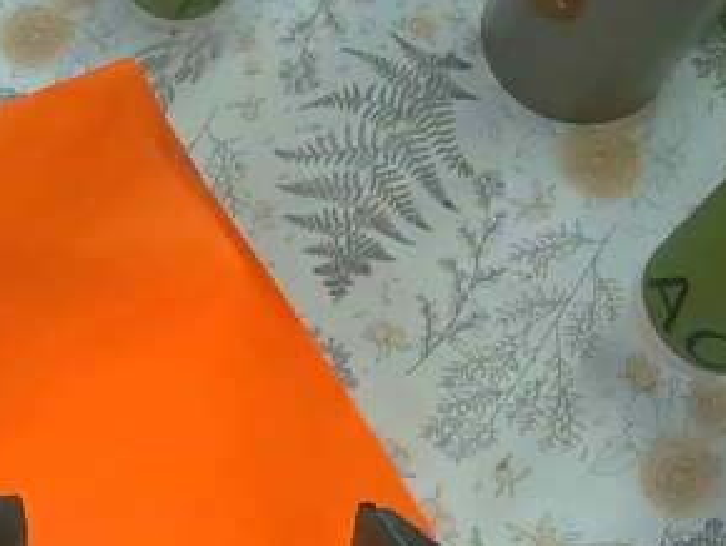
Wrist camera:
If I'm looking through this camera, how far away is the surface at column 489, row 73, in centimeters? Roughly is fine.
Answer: 57
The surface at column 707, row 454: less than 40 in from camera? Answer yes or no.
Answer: Yes.
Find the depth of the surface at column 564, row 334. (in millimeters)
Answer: 529
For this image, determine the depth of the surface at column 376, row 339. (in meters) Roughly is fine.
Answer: 0.51
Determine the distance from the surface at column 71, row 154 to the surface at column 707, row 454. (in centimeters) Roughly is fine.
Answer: 34
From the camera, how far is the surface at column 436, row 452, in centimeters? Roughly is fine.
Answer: 50
